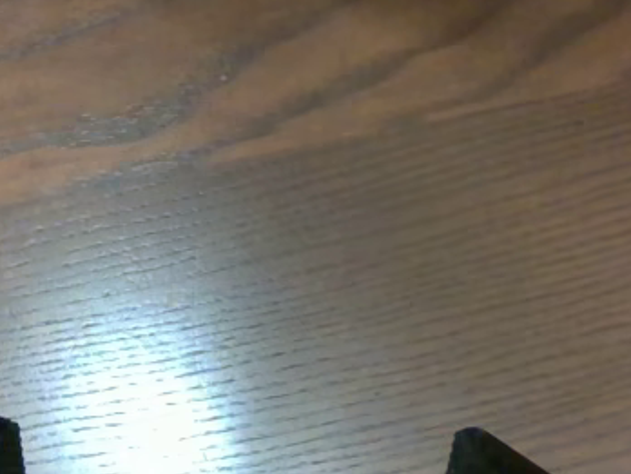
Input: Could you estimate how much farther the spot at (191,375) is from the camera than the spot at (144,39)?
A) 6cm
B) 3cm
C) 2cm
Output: B
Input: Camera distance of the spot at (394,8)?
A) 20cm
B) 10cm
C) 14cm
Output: A
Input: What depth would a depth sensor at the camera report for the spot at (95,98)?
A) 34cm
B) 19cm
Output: B
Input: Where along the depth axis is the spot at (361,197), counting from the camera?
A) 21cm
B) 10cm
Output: A
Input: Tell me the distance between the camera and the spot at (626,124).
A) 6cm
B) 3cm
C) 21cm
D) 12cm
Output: C
